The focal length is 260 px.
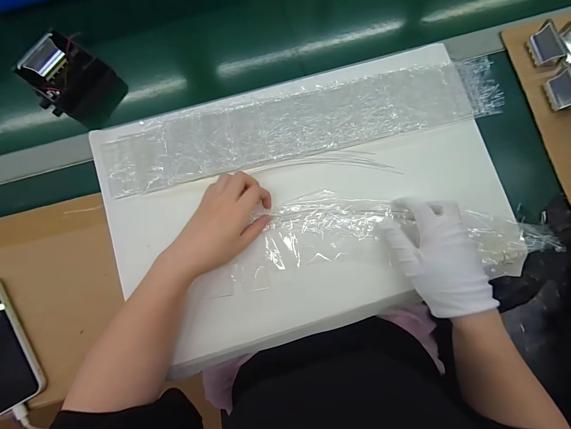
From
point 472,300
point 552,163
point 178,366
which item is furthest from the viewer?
point 552,163

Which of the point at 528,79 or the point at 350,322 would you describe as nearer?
the point at 350,322

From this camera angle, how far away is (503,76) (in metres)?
0.399

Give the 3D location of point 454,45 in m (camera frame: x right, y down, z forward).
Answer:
(0.269, -0.269, 0.416)

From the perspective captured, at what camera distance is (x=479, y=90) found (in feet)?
1.287

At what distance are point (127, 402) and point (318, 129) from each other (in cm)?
41.3

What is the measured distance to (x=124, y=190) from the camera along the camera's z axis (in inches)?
14.39

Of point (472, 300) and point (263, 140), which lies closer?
point (472, 300)

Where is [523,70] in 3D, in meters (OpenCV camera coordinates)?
(0.370, -0.223, 0.406)

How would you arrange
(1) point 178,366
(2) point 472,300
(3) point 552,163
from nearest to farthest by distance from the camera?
(2) point 472,300 < (1) point 178,366 < (3) point 552,163

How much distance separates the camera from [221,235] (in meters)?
0.310

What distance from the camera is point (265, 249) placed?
1.179 feet

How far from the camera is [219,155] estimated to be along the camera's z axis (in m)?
0.363

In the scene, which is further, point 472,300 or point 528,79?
point 528,79

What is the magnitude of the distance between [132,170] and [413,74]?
0.431 meters

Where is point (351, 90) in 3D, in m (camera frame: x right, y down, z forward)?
(0.097, -0.180, 0.380)

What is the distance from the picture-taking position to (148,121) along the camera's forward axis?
36.9 centimetres

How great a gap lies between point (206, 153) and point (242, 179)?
2.82 inches

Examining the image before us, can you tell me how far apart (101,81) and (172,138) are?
0.151m

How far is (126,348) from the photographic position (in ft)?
0.967

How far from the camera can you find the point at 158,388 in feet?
1.067

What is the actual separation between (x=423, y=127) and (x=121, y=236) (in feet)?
1.524

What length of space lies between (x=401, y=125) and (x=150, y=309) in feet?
1.326
